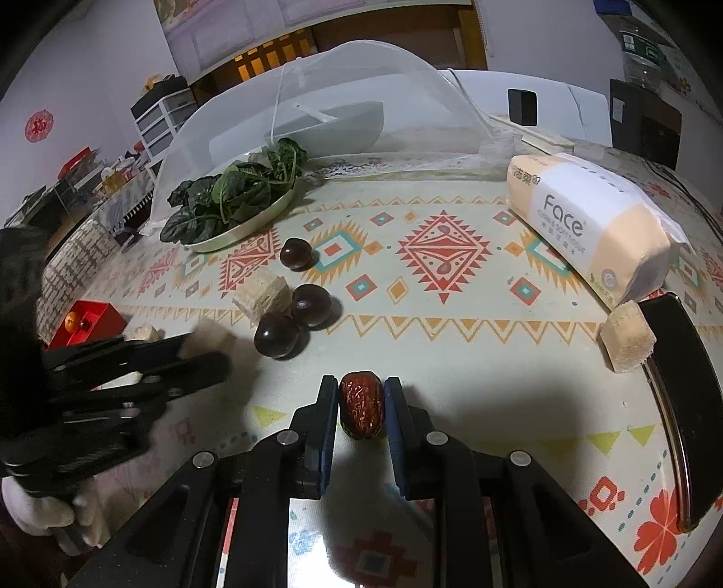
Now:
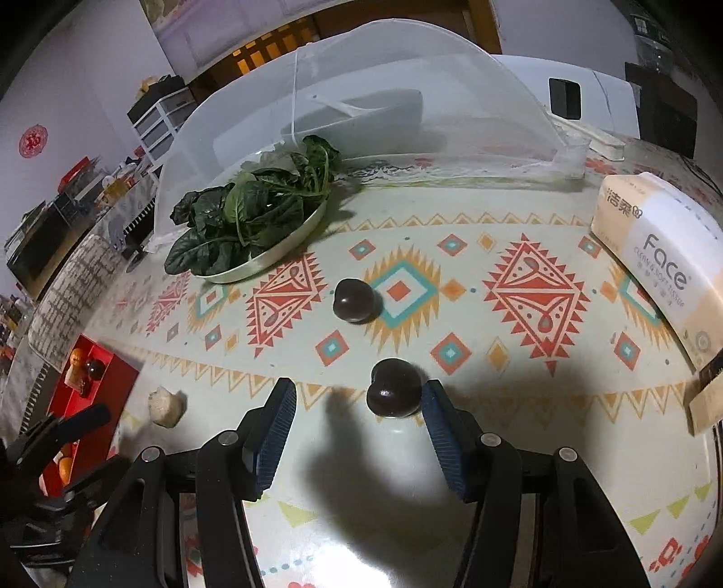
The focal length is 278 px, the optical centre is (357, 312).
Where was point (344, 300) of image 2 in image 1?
[287, 250]
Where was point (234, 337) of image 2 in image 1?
[208, 287]
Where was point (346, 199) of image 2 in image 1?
[311, 191]
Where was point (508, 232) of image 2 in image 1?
[431, 209]
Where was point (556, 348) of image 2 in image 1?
[450, 285]
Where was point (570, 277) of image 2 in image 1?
[477, 238]
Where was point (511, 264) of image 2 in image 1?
[426, 230]
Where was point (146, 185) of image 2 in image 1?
[142, 180]
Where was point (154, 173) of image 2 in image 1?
[151, 169]
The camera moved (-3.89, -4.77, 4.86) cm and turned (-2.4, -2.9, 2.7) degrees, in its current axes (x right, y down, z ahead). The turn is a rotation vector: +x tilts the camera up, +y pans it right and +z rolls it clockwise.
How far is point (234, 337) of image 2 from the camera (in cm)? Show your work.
Same point in image 1: (208, 287)
Lens distortion: too large to triangulate
Estimated depth ≈ 20.1 cm
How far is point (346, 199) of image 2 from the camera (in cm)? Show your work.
Same point in image 1: (311, 191)
Lens distortion: too large to triangulate
Estimated depth ≈ 27.6 cm
